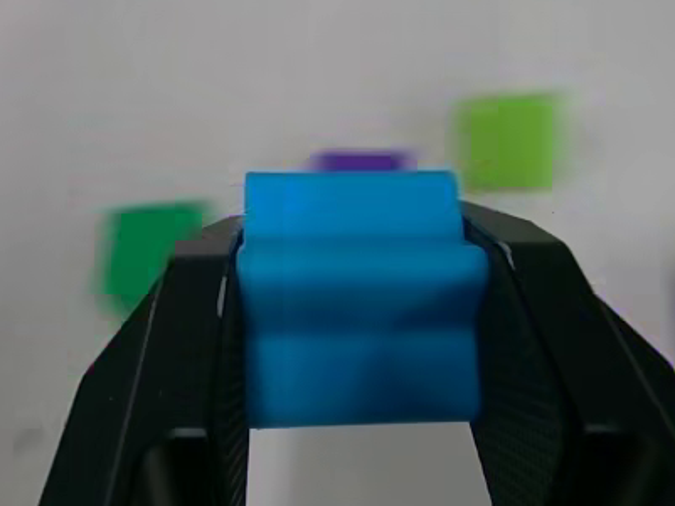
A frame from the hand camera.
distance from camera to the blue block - 73 millimeters
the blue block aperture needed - 28 millimeters
